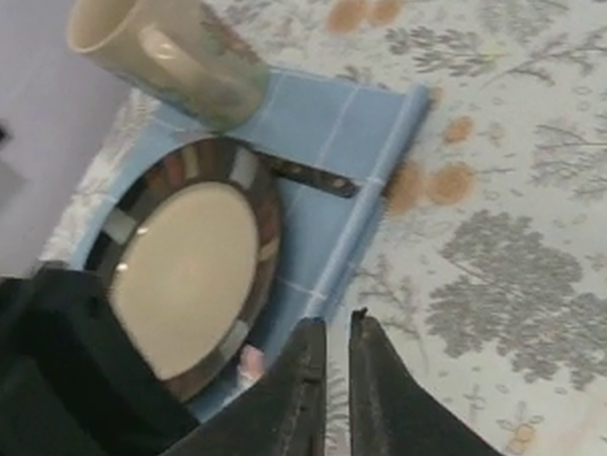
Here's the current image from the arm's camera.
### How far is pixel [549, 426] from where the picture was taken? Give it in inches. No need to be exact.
Around 15 in.

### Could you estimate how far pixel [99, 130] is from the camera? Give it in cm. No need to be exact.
Around 83 cm.

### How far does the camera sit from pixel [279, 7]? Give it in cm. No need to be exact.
Around 70 cm.

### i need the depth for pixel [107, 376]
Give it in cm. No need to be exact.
Around 24 cm.

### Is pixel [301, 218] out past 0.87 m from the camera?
Nope.

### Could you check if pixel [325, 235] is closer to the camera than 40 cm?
Nope.

